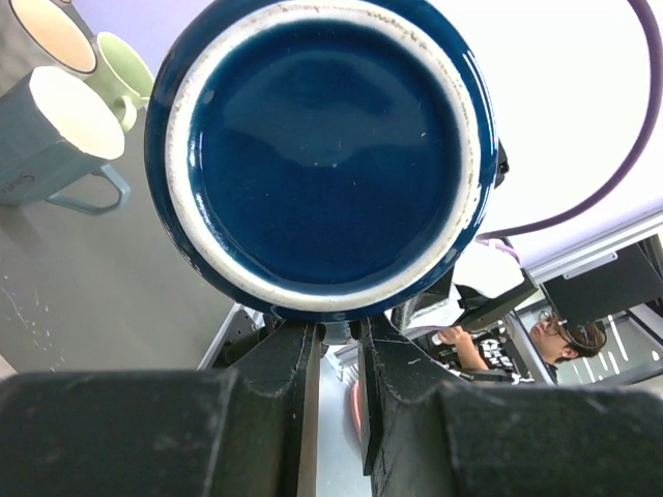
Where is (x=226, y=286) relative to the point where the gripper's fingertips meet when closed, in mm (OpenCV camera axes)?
(-29, -10, -47)

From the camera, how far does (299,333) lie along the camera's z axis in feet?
0.332

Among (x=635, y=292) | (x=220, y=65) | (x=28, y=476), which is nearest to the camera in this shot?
(x=28, y=476)

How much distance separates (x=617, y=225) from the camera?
76.8 centimetres

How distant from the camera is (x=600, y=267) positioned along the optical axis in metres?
0.860

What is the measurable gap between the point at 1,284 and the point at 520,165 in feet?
2.446

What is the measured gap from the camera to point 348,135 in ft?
0.311

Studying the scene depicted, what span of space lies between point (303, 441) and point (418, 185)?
0.061 m

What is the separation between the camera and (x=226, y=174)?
0.097 m

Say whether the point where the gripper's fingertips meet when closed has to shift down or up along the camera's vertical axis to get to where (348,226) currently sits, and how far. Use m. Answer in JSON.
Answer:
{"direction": "up", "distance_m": 0.025}

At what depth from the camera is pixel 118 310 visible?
16.64 inches

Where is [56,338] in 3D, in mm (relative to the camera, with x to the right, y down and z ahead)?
(-243, 77, 347)

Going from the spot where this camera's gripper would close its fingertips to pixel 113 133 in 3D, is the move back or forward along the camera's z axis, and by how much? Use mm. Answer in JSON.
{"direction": "forward", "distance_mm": 214}

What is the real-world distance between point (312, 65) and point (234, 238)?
0.045 meters

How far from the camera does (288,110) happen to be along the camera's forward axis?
9.4 centimetres

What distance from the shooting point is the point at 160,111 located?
8.9 cm

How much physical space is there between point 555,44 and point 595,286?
510mm

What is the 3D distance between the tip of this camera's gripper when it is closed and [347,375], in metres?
0.781

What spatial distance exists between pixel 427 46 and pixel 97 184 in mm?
501

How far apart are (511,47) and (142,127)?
60.1 cm

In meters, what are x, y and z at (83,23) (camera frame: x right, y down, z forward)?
(-0.391, -0.349, 0.617)

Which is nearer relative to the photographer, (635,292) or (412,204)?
(412,204)

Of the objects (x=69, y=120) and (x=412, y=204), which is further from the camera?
(x=69, y=120)

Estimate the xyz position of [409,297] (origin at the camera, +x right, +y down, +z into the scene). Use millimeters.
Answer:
(19, 12, 104)

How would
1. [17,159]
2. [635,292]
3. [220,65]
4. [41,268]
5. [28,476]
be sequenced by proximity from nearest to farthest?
[28,476] < [220,65] < [17,159] < [41,268] < [635,292]

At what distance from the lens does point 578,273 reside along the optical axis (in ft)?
2.849

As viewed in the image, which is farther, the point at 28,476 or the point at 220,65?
the point at 220,65
